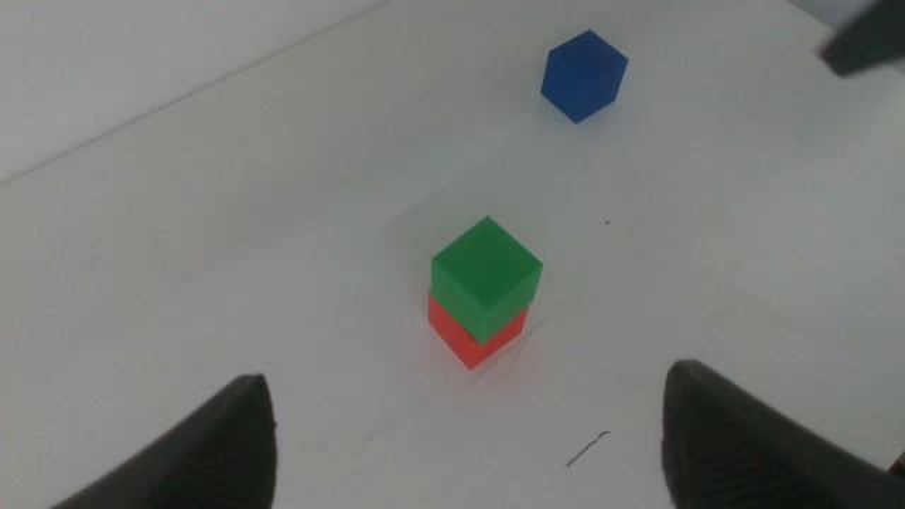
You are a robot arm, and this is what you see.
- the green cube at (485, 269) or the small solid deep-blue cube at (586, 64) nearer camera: the green cube
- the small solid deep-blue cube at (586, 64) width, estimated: 7.4 cm
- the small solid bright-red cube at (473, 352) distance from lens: 44.3 cm
